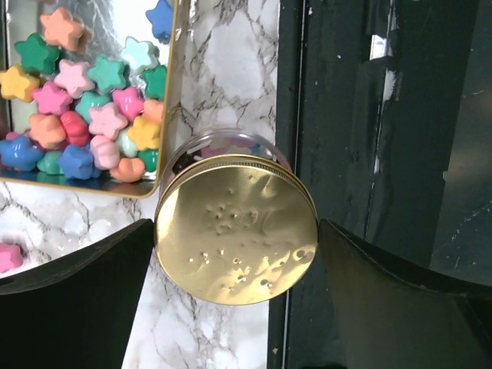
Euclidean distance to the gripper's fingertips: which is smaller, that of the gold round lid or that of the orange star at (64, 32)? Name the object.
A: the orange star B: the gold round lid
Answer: B
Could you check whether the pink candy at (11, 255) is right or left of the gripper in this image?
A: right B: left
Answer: B
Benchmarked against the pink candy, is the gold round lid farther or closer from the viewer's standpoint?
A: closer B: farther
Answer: A
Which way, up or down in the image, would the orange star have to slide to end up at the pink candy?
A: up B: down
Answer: B
